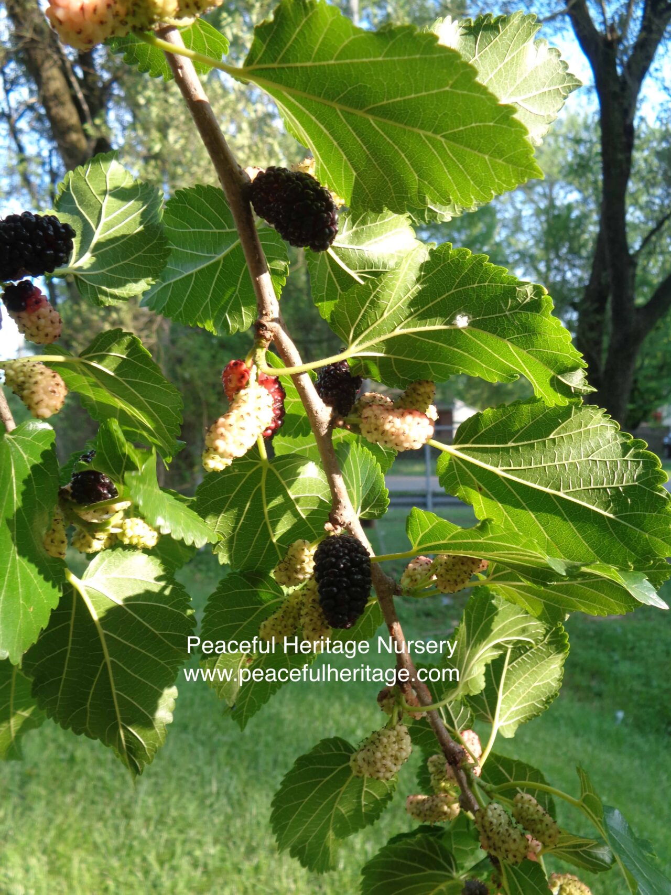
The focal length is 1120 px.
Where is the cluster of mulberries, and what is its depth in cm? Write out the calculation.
Location: (101, 514)
Edge pixels: (69, 483), (150, 549)
Size in pixels = sqrt((150 - 69)^2 + (549 - 483)^2) = 104 px
True size: about 3.0 cm
Depth = focal length * true size / size in pixels = 1120 * 3.0 / 104 = 32.3 cm
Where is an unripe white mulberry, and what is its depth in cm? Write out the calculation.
Location: (240, 425)
Edge pixels: (205, 467), (268, 390)
Size in pixels = sqrt((268 - 205)^2 + (467 - 390)^2) = 99 px
True size: about 2.6 cm
Depth = focal length * true size / size in pixels = 1120 * 2.6 / 99 = 29.4 cm
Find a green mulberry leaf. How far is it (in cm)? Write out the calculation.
Location: (457, 326)
Edge pixels: (337, 302), (579, 354)
Size in pixels = sqrt((579 - 337)^2 + (354 - 302)^2) = 248 px
True size: about 7.0 cm
Depth = focal length * true size / size in pixels = 1120 * 7.0 / 248 = 31.6 cm
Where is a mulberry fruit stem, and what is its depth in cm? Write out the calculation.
Location: (293, 364)
Edge pixels: (170, 26), (471, 810)
Size in pixels = sqrt((471 - 170)^2 + (810 - 26)^2) = 840 px
True size: about 23.4 cm
Depth = focal length * true size / size in pixels = 1120 * 23.4 / 840 = 31.2 cm
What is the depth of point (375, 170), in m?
0.29
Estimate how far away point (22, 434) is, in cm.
30.3
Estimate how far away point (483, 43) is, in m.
0.32
